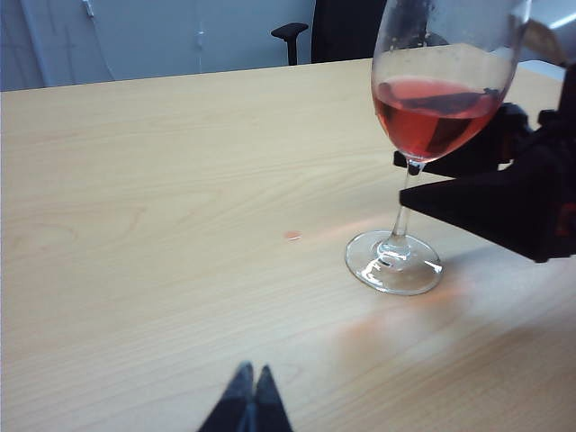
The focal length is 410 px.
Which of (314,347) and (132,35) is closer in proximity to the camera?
(314,347)

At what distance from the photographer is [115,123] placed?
527 mm

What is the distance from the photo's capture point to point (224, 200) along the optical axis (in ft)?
1.288

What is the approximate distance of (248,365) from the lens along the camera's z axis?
0.245 metres

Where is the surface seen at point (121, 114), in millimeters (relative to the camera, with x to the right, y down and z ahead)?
(-234, -137, 550)

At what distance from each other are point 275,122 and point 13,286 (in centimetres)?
36.1

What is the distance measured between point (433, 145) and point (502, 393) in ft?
0.494

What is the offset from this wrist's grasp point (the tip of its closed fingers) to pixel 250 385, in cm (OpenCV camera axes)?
(-1.6, 5.8, 13.9)

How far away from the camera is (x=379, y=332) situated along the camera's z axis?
270 millimetres

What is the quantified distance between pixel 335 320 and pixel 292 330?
3.1 centimetres

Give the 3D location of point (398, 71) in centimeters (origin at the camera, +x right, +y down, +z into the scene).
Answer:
(4.8, -6.8, 19.1)

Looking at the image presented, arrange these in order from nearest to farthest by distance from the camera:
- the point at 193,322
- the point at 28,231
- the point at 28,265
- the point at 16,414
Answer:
the point at 16,414 → the point at 193,322 → the point at 28,265 → the point at 28,231

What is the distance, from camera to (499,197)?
206 millimetres

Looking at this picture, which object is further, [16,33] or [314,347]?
[16,33]

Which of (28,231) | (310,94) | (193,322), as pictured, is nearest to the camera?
(193,322)

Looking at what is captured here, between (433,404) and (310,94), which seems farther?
(310,94)

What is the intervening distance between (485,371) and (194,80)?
61.0 cm

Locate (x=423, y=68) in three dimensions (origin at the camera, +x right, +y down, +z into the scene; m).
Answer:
(0.057, -0.067, 0.184)

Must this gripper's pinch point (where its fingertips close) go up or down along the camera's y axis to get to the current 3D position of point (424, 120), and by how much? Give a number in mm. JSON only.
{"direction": "up", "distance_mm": 84}

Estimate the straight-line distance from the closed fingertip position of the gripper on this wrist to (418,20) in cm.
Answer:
15.9

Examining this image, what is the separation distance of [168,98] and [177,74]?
1385 mm

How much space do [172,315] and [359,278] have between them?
137 mm

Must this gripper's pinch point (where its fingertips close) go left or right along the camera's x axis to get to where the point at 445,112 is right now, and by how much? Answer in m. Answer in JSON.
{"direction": "right", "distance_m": 0.078}

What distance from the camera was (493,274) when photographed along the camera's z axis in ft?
1.053

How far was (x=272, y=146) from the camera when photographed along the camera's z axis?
1.621 feet

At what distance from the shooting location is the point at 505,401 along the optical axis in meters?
0.233

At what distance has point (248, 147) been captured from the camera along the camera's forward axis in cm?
48.9
